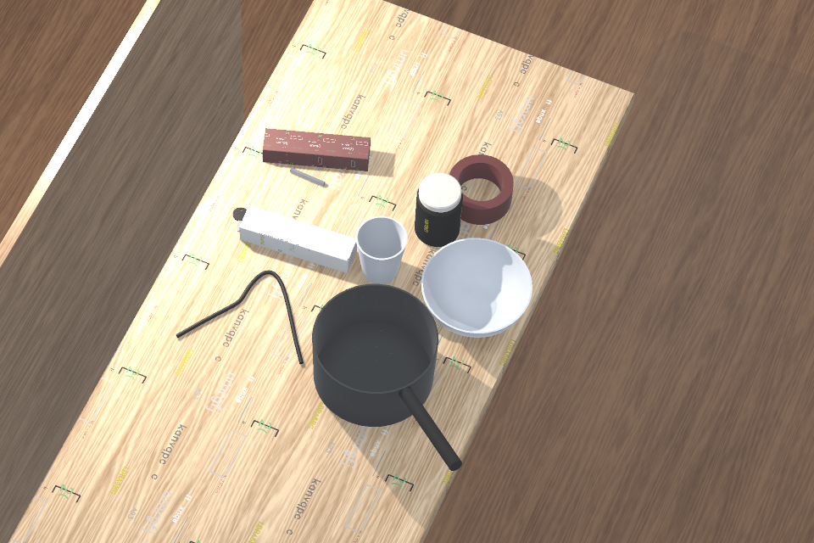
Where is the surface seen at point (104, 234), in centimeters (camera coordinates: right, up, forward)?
(-52.1, 6.4, 495.4)

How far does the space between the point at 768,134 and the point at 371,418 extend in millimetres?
1699

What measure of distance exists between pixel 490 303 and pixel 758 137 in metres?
1.424

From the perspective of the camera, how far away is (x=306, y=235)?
4.715m

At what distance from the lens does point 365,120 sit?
488.5 centimetres

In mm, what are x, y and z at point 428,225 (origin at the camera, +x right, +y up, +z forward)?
(35, 76, 4702)

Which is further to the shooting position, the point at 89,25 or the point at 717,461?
the point at 89,25

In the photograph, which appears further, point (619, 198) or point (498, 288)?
point (619, 198)

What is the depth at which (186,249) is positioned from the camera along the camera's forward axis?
4.740 m

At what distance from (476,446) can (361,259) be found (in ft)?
3.227

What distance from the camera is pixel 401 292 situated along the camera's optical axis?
4.582 metres

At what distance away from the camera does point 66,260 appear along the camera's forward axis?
4.801 meters

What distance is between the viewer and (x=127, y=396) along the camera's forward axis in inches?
180.85

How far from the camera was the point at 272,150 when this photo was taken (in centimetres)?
480.1

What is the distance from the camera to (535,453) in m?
5.555

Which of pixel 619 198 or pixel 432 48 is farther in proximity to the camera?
pixel 619 198

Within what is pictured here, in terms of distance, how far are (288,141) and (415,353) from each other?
0.440 meters

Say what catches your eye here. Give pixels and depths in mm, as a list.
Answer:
- pot (378, 360): 4639 mm
